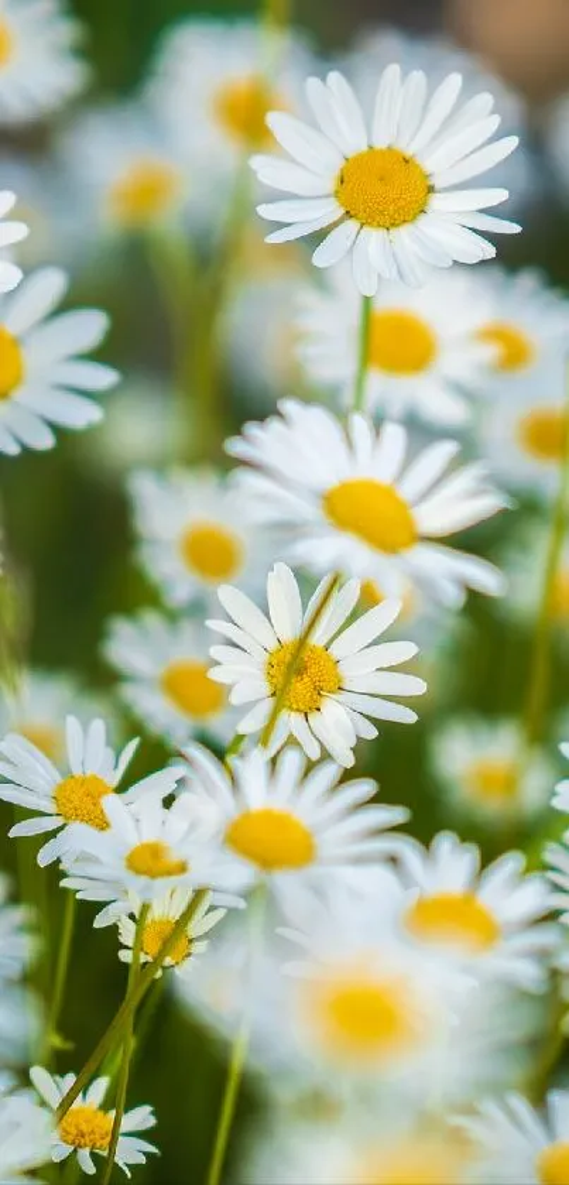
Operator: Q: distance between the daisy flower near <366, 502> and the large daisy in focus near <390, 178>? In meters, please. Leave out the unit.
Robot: 0.062
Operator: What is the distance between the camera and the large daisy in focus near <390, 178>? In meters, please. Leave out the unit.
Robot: 0.450
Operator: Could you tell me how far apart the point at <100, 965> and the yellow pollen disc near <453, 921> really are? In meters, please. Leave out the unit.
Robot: 0.183
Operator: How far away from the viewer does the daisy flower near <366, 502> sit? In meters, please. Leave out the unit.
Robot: 0.420
